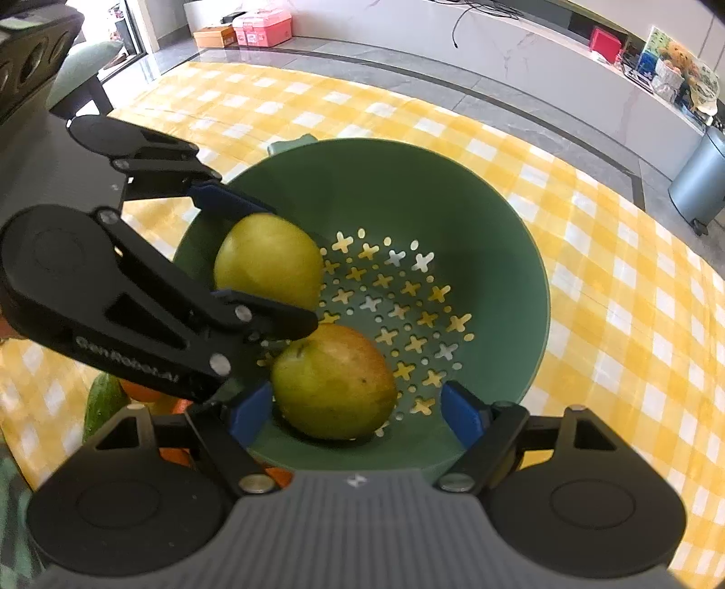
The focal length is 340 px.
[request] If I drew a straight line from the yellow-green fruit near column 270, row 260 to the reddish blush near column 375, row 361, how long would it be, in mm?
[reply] 73 mm
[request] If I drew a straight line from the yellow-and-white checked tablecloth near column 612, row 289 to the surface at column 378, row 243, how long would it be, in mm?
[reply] 217 mm
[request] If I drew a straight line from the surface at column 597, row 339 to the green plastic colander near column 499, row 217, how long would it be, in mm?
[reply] 142 mm
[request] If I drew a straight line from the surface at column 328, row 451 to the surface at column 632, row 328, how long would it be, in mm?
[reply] 272 mm
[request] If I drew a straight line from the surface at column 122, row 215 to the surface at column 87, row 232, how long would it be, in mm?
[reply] 271 mm
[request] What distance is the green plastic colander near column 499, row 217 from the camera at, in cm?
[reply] 18.3 cm
